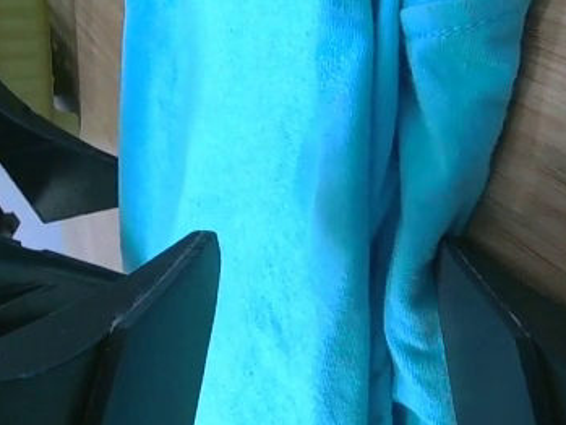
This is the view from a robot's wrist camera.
- gap between jaw tips and the turquoise cloth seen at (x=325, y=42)?
- about 1.8 inches
